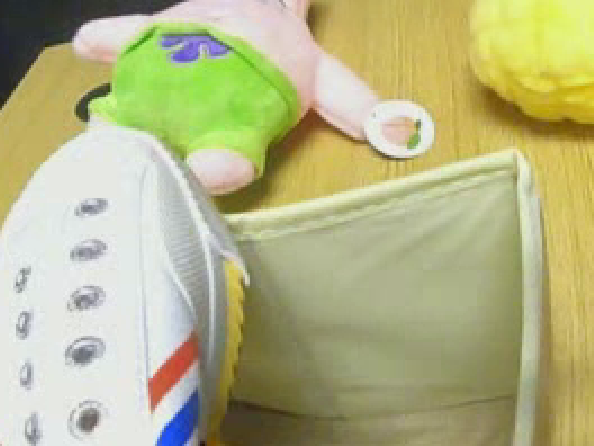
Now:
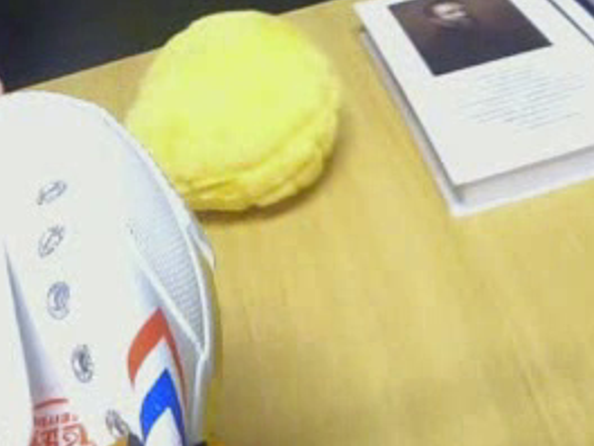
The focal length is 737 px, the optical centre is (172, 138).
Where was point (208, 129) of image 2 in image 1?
[586, 18]
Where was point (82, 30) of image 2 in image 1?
out of view
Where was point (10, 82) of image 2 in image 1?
out of view
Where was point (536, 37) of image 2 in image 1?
out of view
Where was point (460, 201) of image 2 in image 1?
out of view
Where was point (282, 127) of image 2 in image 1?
out of view
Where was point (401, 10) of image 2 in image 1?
out of view
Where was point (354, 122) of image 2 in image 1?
out of view
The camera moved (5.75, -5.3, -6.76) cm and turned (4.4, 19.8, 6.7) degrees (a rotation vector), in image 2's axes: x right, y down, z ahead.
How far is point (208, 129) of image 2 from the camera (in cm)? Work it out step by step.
In image 1: (586, 18)
Lens distortion: too large to triangulate
Estimated depth ≈ 47.2 cm
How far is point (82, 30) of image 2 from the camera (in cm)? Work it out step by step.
In image 1: out of view, so can't triangulate
Estimated depth ≈ 82.7 cm
